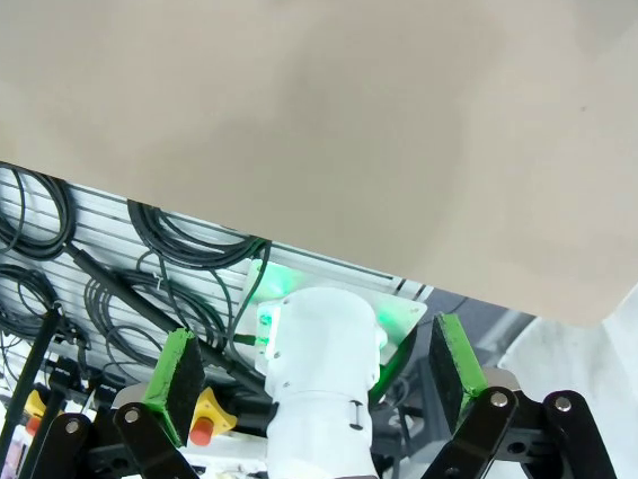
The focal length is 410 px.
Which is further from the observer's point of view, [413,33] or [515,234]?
[515,234]

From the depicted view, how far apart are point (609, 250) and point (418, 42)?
216 millimetres

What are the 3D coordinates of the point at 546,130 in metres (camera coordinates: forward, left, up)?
(0.230, -0.146, 0.069)

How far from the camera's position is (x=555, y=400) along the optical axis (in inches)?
3.54

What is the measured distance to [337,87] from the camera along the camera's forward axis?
0.239 m

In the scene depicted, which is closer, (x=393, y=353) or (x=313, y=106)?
(x=313, y=106)

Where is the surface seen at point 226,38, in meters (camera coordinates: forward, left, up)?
(0.230, 0.056, 0.125)

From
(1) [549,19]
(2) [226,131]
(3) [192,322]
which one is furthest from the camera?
(3) [192,322]

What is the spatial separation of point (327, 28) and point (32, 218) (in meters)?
0.562

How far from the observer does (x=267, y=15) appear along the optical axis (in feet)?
0.717

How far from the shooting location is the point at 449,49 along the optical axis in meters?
0.215

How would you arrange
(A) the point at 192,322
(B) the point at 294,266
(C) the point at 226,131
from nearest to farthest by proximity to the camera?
(C) the point at 226,131 < (B) the point at 294,266 < (A) the point at 192,322

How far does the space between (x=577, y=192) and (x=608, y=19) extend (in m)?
0.122

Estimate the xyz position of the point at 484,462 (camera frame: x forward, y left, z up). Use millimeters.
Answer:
(73, -35, -47)

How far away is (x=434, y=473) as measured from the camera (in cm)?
7.2

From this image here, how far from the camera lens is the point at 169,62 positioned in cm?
24.2

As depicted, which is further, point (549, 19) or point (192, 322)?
point (192, 322)

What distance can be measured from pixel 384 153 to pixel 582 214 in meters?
0.154

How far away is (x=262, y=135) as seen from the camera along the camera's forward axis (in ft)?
0.866

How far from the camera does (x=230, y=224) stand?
1.015 feet

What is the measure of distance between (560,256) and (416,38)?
0.192m

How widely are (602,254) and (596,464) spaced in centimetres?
26.0

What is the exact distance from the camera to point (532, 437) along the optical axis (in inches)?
3.51
